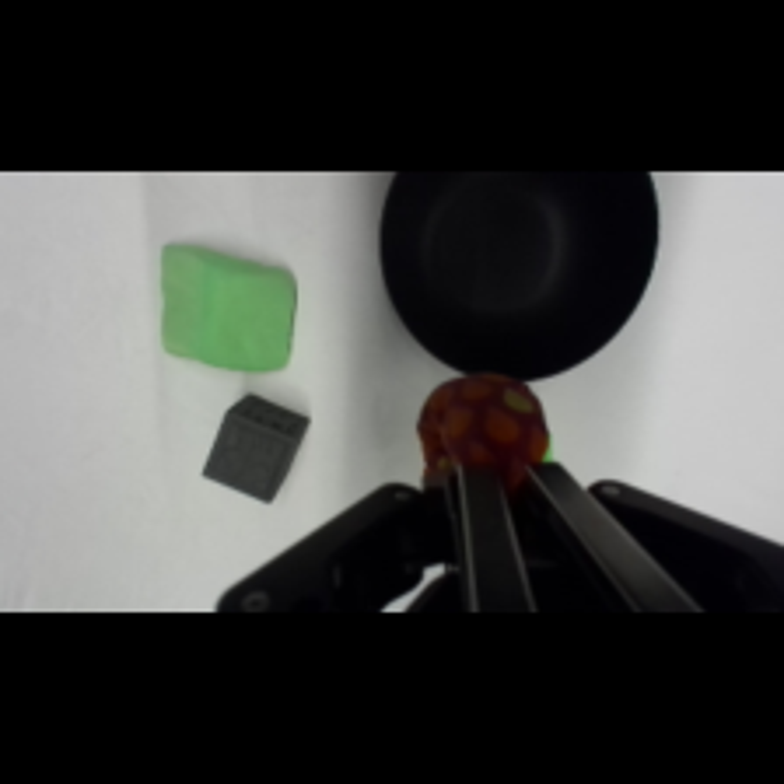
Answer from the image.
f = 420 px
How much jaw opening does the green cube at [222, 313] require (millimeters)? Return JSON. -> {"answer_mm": 90}
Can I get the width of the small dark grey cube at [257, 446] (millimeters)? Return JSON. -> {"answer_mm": 56}
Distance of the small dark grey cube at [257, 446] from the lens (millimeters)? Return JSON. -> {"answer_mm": 312}
